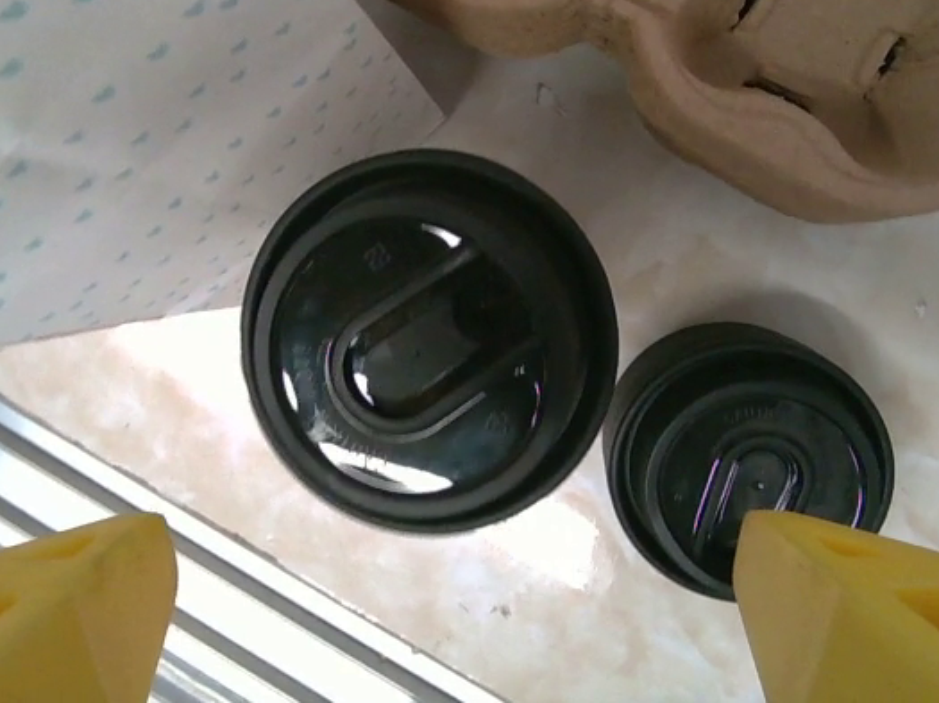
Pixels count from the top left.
Q1. In normalised coordinates running from -1 at the right edge to +1 at the left edge, is the paper bag at column 58, row 113's horizontal coordinate negative or positive?
A1. Positive.

Q2. Which way should the paper bag at column 58, row 113 slide to reach the nearer side edge of the photo, left or right?
A2. Left.

